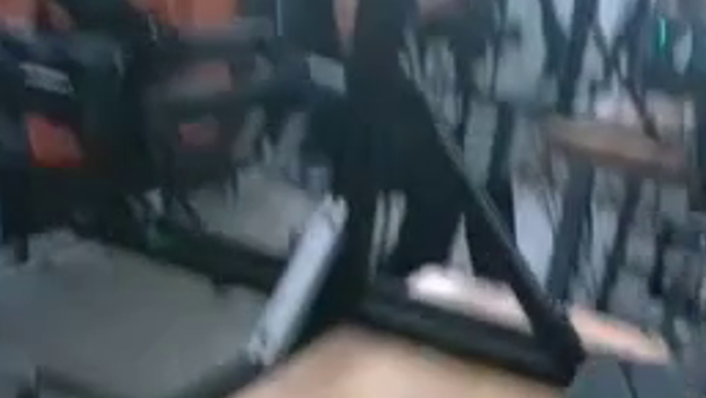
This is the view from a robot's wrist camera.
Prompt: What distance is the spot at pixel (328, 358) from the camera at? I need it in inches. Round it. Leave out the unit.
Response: 29

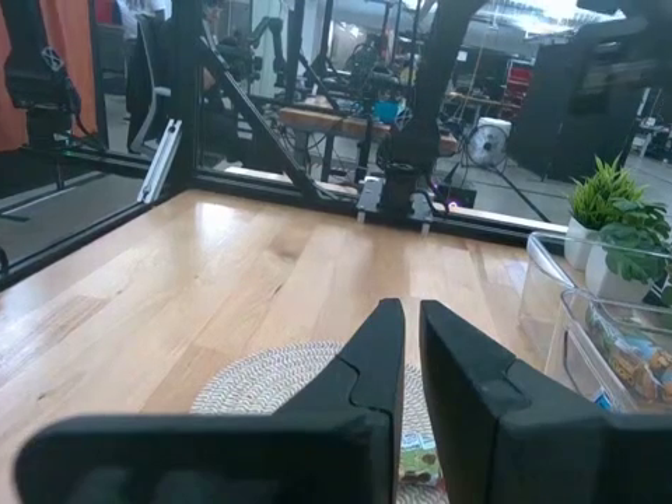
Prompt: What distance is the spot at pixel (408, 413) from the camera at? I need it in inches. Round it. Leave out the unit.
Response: 13

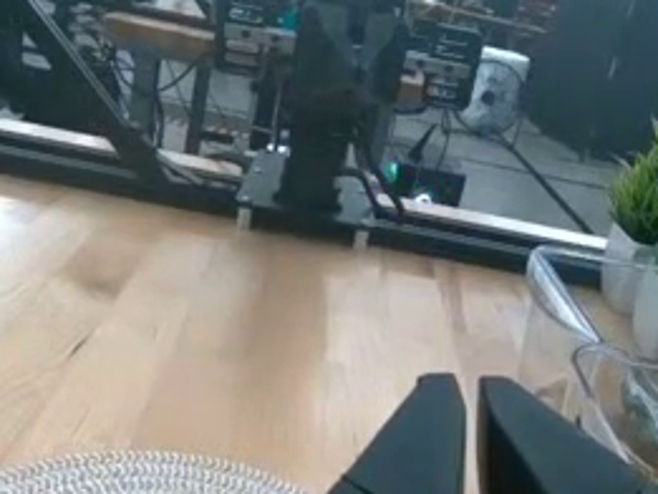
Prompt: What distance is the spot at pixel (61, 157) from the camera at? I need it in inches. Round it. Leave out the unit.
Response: 30

